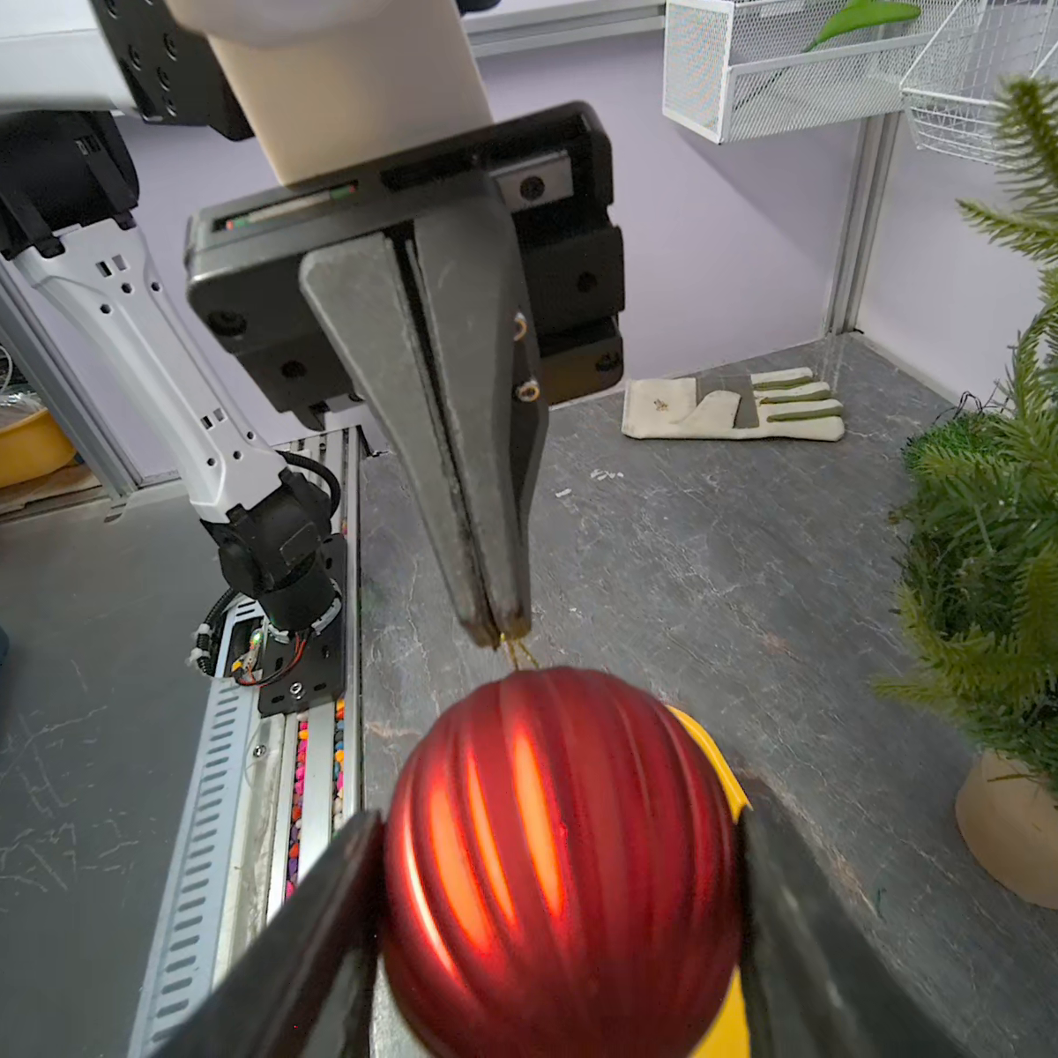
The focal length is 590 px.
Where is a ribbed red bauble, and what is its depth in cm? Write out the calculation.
Location: (559, 824)
Opposite edges: (385, 863), (734, 863)
Apparent span = 734 - 385 = 349 px
Real span ≈ 4.6 cm
Depth = focal length · real span / apparent span = 590 · 4.6 / 349 = 7.8 cm
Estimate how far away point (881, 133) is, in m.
0.739
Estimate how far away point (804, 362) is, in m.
0.809
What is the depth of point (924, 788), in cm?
39.9
